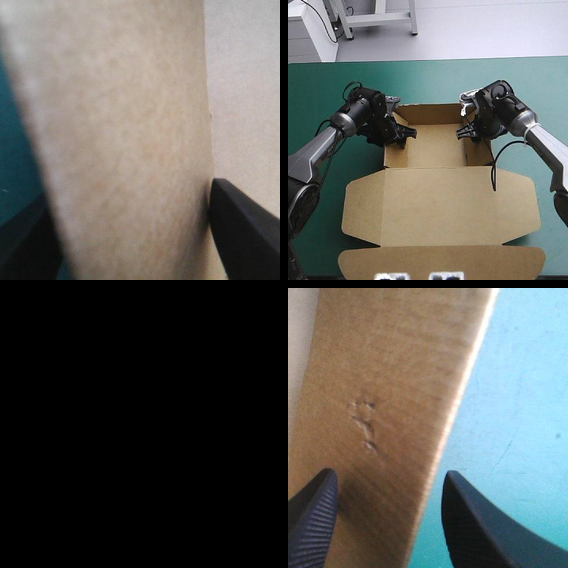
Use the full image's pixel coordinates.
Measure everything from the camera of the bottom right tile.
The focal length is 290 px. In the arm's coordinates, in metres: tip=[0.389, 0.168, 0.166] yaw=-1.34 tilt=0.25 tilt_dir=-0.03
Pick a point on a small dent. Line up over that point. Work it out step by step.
Small dent: pixel (363, 422)
Spot straight below the gripper: (390, 490)
Error right in the picture ≈ -0.012 m
Error up in the picture ≈ 0.029 m
Picture right, in the arm's axes = (cos(yaw), sin(yaw)) = (cos(-1.34), sin(-1.34)) = (0.229, -0.973)
Picture up, in the arm's axes = (-sin(yaw), cos(yaw)) = (0.973, 0.229)
Move = error right × picture right + error up × picture up = -0.012 × (0.229, -0.973) + 0.029 × (0.973, 0.229) = (0.025, 0.018) m
New position = tip + move = (0.389, 0.168) + (0.025, 0.018) = (0.414, 0.186) m
Distance to move = √(0.025² + 0.018²) = 0.031 m
Lined up before the move (within 0.02 m)? 0.031 ≥ 0.02, so no
